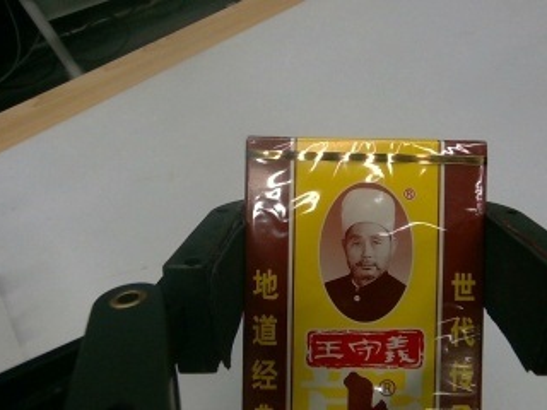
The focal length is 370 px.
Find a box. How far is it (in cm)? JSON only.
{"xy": [366, 207], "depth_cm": 9.2}
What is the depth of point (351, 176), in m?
0.092
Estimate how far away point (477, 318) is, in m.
0.091
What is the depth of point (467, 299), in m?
0.091
